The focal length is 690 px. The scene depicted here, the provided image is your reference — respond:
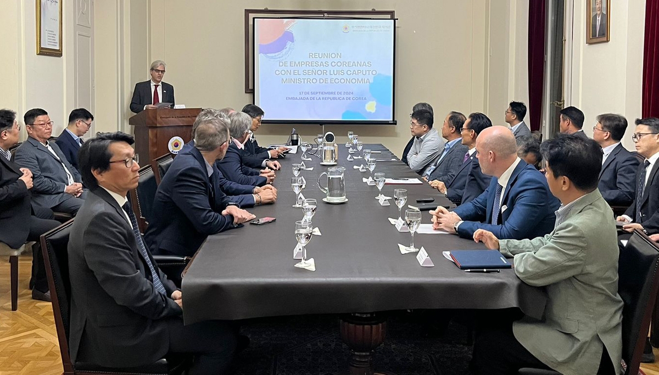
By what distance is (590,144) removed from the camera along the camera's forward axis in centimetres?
250

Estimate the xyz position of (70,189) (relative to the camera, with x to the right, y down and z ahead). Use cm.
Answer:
(-200, 1, 531)

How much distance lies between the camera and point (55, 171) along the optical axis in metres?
5.29

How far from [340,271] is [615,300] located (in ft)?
3.24

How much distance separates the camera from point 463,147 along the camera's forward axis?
18.9ft

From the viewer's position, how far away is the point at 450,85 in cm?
1049

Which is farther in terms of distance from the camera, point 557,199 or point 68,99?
point 68,99

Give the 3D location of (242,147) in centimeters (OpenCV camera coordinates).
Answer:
(-70, -32, 549)

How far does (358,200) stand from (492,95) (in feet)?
21.0

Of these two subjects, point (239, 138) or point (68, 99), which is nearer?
point (239, 138)

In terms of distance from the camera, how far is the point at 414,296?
94.3 inches

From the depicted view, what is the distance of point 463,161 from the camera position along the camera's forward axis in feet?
17.4

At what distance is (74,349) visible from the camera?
2.47m

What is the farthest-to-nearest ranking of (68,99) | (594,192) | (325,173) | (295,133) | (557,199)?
(295,133)
(68,99)
(325,173)
(557,199)
(594,192)

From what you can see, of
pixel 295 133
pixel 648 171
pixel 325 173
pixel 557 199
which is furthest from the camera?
pixel 295 133

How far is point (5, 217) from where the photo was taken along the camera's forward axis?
14.4 ft

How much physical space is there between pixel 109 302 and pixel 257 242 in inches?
29.0

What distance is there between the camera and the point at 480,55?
1042 centimetres

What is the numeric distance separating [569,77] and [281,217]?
16.8ft

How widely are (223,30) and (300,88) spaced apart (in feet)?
4.77

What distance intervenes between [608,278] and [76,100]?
22.6 ft

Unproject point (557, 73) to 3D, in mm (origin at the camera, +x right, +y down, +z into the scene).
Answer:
(2810, -1410, 8469)

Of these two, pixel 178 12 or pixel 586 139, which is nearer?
pixel 586 139
